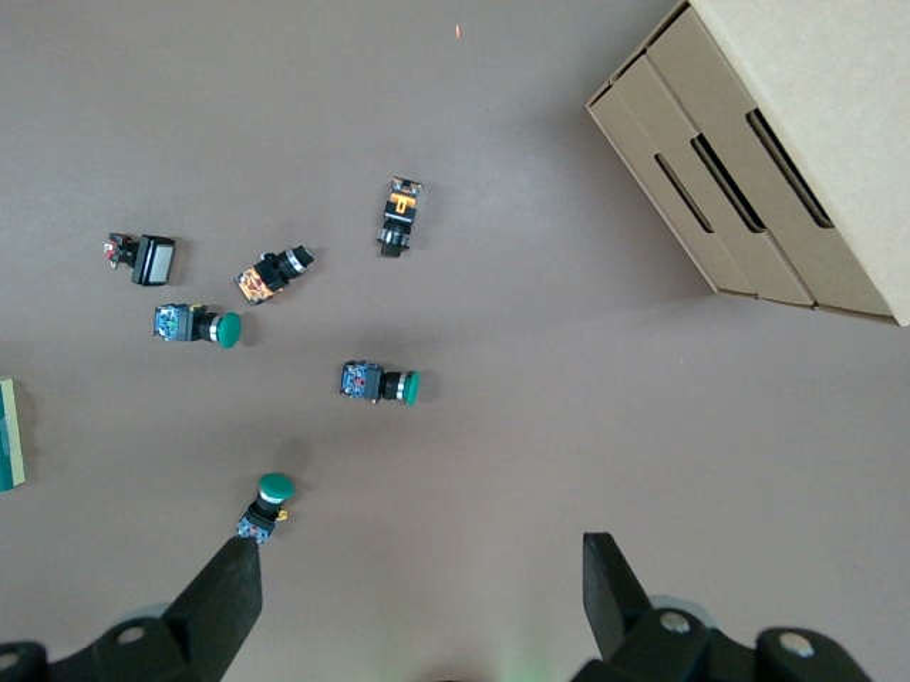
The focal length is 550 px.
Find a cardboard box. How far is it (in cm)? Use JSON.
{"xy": [10, 446], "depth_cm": 59.0}
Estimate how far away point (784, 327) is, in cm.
59.5
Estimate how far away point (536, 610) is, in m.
0.650
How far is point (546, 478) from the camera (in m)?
0.622
